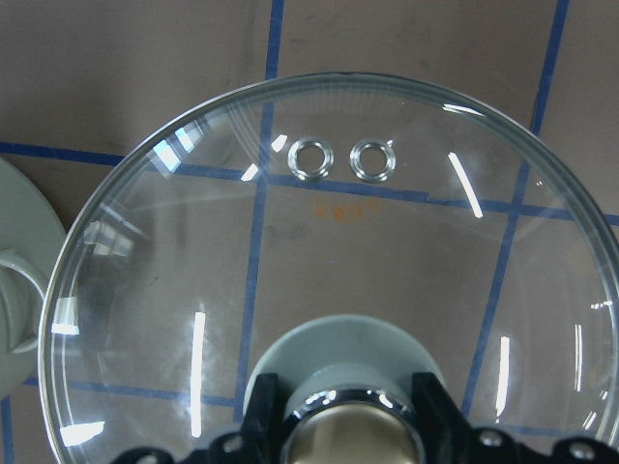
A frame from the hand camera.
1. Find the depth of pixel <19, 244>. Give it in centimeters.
Roughly 33.2 cm.
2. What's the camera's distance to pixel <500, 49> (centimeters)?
The camera is 38.2 cm from pixel <500, 49>.
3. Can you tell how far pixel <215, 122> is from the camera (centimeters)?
17.8 cm.
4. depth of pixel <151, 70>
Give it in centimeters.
It's 38.4 cm away.
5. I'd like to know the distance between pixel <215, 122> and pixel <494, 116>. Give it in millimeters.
Roughly 111 mm.
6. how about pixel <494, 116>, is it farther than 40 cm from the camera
nope
